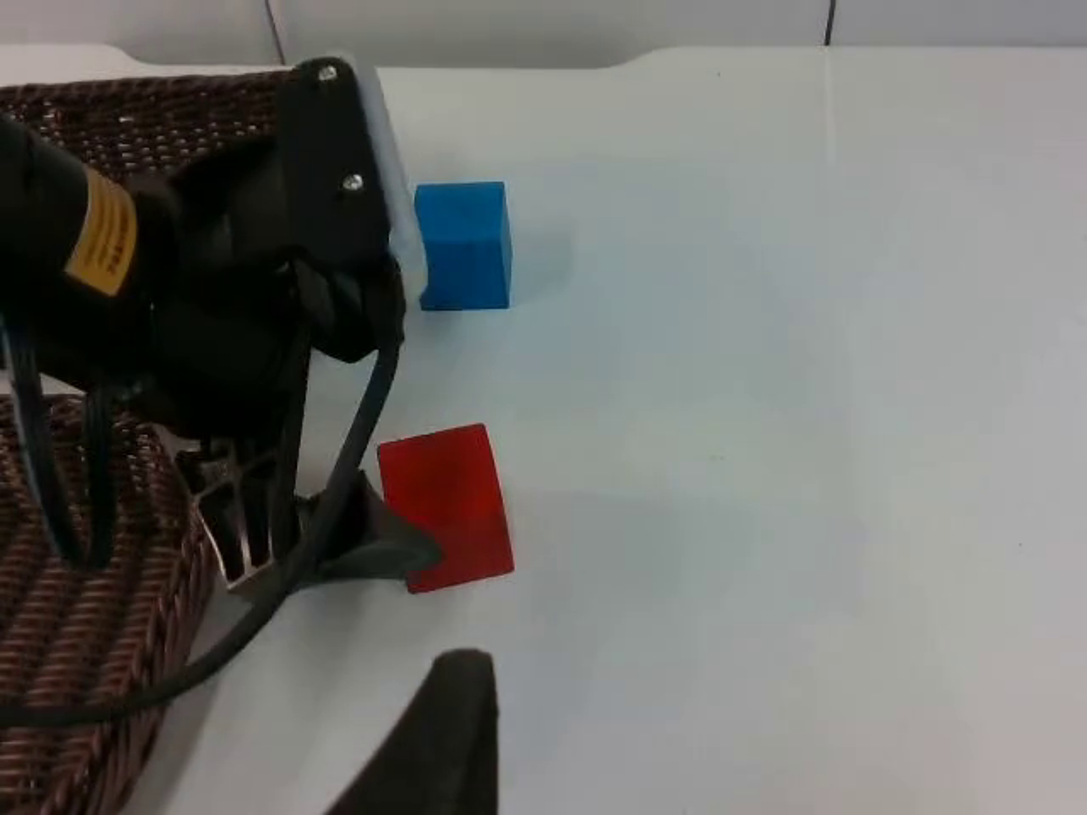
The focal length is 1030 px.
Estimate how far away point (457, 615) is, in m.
0.446
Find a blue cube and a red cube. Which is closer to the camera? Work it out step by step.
Blue cube: pixel (462, 247), depth ≈ 53.7 cm
Red cube: pixel (445, 503), depth ≈ 42.6 cm
Comparison: 42.6 < 53.7
Closer to the camera: red cube
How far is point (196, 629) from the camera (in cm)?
41.0
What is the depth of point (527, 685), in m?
0.423
